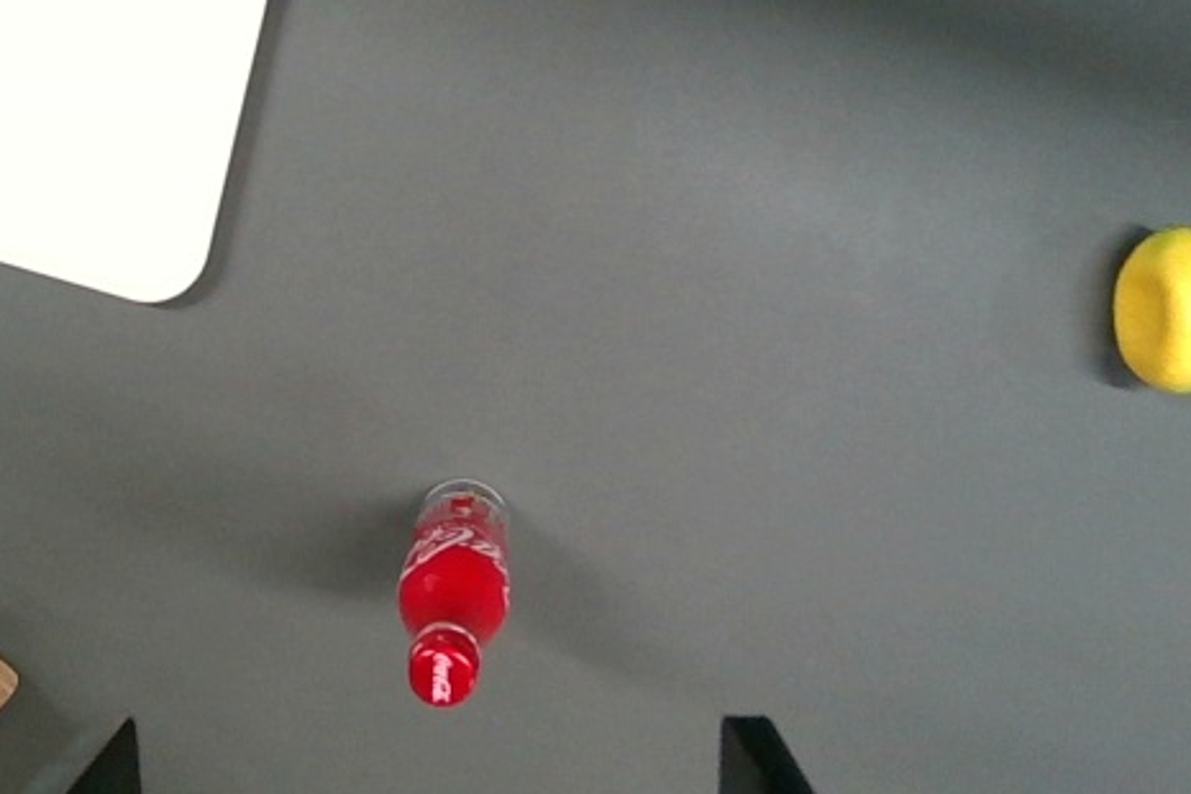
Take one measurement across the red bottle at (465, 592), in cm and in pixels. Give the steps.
Physical span ≈ 5.1 cm
Endpoints: (398, 592), (508, 592)
Span in the image = 508 − 398 = 110 px
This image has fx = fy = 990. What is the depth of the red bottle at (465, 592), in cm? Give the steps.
Distance from the camera = focal length × physical span ÷ span in the image = 990 × 5.1 ÷ 110 = 45.9 cm
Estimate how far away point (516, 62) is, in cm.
52.3
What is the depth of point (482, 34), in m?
0.520
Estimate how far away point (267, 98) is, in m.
0.529
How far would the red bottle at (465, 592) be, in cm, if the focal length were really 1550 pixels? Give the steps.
Distance from the camera = focal length × physical span ÷ span in the image = 1550 × 5.1 ÷ 110 = 71.9 cm
